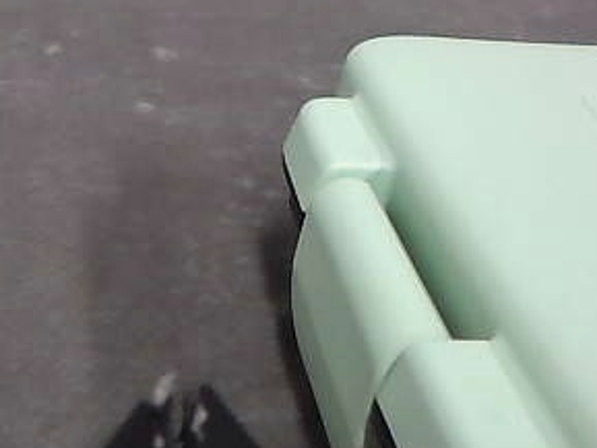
Q1. Which is nearer to the camera, would you say: the spot at (255,269) or the spot at (335,145)?
A. the spot at (255,269)
B. the spot at (335,145)
A1. B

Q2. What is the depth value of the spot at (395,164)?
A. 36 mm
B. 143 mm
C. 72 mm
D. 286 mm
A2. D

Q3. the spot at (215,325) vs the spot at (389,370), which is further away
A. the spot at (215,325)
B. the spot at (389,370)
A3. A

Q4. What is the depth value of the spot at (164,265)?
A. 226 mm
B. 358 mm
A4. B

Q5. Estimate depth: the spot at (42,112).
A. 56 mm
B. 112 mm
C. 224 mm
D. 446 mm
A5. D

